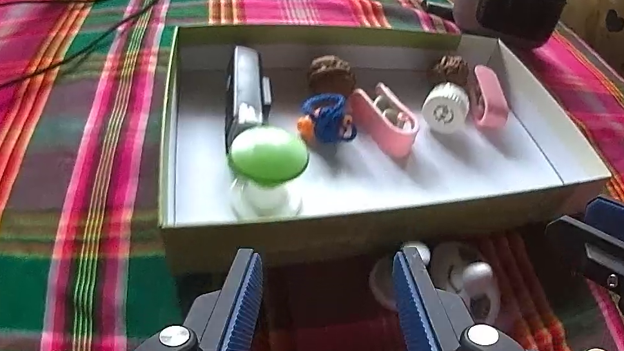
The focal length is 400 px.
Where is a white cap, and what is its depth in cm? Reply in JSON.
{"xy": [445, 107], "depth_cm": 23.2}
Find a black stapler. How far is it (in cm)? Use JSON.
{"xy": [247, 94], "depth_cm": 19.7}
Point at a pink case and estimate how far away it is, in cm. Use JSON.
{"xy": [492, 105], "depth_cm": 24.4}
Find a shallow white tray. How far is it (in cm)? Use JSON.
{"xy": [553, 133], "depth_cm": 24.1}
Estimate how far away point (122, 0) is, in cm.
31.2
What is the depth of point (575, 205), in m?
0.204
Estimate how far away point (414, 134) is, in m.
0.215
